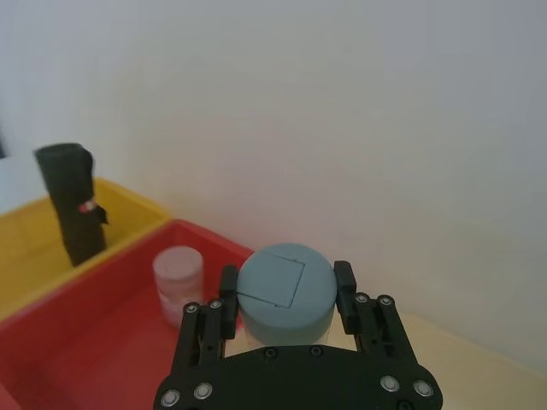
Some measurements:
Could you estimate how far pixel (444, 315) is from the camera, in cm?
36.5 cm
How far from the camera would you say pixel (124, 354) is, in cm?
34.1 cm
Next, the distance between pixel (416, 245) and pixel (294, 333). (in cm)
24.0 cm
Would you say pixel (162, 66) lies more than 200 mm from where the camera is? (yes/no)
yes
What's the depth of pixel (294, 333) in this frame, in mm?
151 mm
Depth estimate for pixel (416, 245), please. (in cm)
34.7 cm
